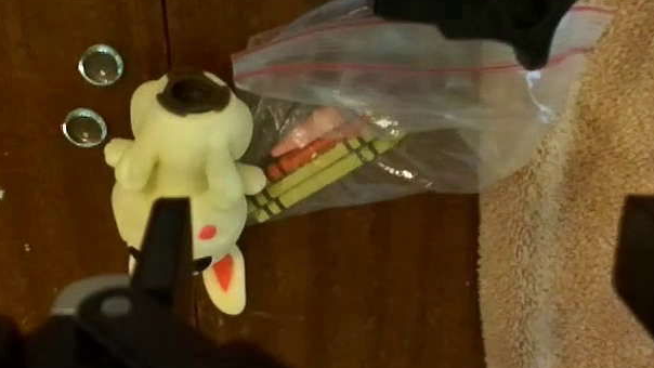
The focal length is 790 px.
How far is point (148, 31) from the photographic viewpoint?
13.38 inches

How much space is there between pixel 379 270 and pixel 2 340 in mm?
320

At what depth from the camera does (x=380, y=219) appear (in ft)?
1.312

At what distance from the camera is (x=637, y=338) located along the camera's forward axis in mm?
442

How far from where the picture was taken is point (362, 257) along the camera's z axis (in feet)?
1.348

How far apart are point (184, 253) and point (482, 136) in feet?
0.708

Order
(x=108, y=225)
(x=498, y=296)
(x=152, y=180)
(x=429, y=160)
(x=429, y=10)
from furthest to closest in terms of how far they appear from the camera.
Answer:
(x=498, y=296) > (x=108, y=225) > (x=429, y=160) > (x=152, y=180) > (x=429, y=10)

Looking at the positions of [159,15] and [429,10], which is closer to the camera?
[429,10]

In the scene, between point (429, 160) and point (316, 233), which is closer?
point (429, 160)

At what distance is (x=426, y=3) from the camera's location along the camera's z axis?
0.881 ft

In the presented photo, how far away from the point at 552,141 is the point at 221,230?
0.159m

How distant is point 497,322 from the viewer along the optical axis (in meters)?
0.432

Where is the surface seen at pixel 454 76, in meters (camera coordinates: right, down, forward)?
(0.047, -0.040, 0.296)

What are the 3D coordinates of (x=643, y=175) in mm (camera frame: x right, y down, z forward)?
(148, -5, 389)

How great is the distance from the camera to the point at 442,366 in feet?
1.485

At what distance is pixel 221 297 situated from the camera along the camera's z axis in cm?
40.4

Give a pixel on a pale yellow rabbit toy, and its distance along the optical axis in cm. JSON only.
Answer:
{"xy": [179, 158], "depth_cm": 31.4}

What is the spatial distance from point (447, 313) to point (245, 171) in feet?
0.515

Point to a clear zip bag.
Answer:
[427,92]
